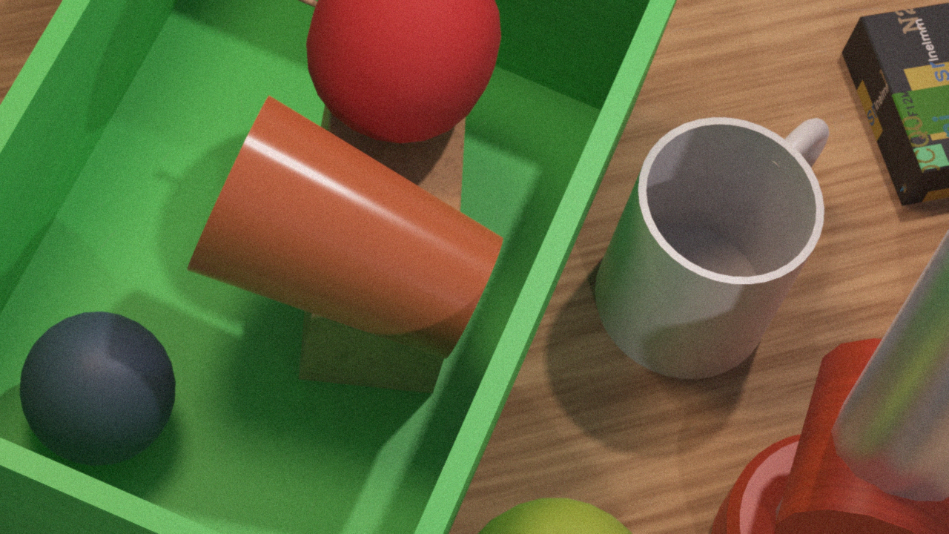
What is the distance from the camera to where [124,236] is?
965 millimetres

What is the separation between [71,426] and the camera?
2.882ft

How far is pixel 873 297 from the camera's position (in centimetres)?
100.8

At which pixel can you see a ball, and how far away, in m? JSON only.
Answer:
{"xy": [97, 388], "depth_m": 0.875}

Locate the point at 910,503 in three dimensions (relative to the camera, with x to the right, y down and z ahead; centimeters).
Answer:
(14.7, 8.0, 82.6)

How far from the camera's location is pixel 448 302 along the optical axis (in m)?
0.86

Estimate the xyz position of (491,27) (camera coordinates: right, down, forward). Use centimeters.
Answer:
(0.6, -8.7, 89.6)

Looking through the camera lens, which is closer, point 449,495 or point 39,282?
point 449,495

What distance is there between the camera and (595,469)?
3.126 ft

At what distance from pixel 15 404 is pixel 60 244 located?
7.0 centimetres

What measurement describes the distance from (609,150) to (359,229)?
3.82 inches

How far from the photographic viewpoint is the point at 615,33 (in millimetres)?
977

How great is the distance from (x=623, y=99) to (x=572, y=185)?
0.140ft

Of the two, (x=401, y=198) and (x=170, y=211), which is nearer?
(x=401, y=198)

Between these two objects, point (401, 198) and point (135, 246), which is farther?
point (135, 246)

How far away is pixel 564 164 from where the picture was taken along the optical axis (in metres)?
1.01

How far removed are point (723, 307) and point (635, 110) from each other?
14.0 centimetres

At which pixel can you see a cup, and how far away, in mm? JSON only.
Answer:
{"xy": [344, 236], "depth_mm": 849}

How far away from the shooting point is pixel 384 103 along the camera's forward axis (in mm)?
884
